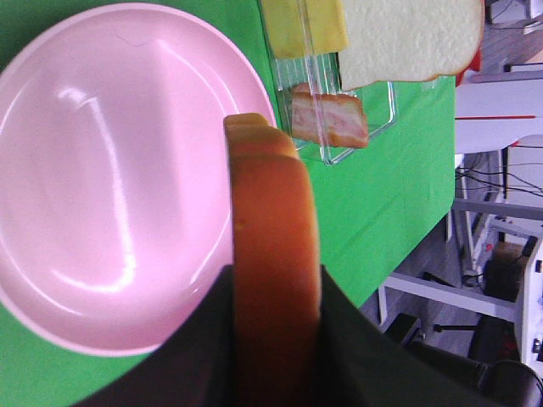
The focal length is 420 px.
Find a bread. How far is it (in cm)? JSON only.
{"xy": [276, 235], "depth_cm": 8.2}
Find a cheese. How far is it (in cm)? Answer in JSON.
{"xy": [283, 17], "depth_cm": 33.5}
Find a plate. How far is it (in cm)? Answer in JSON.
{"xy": [115, 101], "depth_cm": 25.6}
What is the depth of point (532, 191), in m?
3.49
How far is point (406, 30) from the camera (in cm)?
38.0
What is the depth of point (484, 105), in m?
1.79
